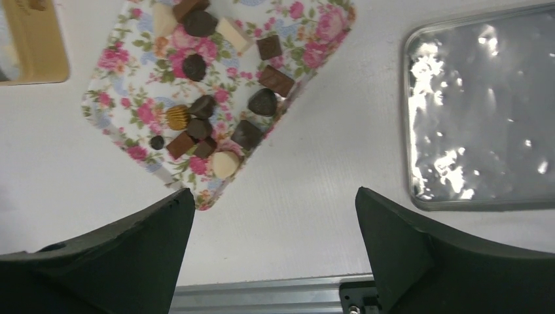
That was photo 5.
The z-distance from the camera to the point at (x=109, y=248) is 75 mm.
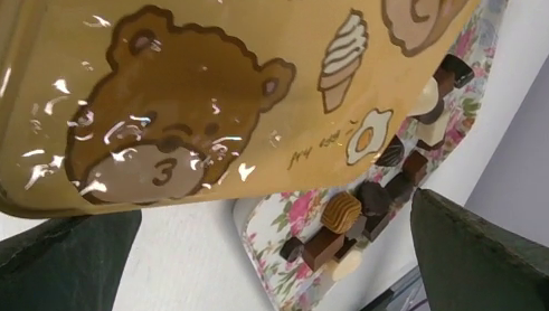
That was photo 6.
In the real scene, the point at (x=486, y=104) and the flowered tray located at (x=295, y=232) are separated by 353 mm, point to point.
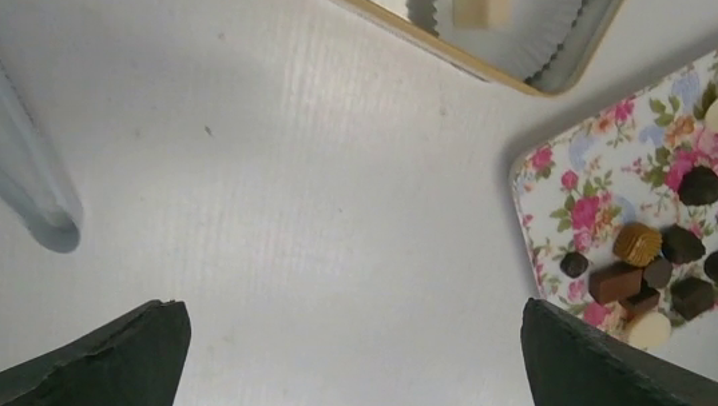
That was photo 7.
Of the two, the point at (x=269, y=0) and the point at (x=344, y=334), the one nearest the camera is the point at (x=269, y=0).
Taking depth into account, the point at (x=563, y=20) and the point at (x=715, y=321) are 333 mm apart.
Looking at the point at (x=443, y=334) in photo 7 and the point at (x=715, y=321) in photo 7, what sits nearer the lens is the point at (x=443, y=334) in photo 7.
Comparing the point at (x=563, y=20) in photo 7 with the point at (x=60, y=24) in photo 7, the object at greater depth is the point at (x=563, y=20) in photo 7.
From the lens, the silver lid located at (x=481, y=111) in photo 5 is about 272 mm away.
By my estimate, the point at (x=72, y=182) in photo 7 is 293 mm from the camera.
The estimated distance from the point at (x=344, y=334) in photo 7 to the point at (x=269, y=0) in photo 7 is 208 mm.
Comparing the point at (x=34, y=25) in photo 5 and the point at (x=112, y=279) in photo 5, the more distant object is the point at (x=34, y=25) in photo 5.
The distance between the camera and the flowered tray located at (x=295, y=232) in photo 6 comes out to 357 mm.
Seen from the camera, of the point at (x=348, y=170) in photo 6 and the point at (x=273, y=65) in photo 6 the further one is the point at (x=348, y=170) in photo 6.
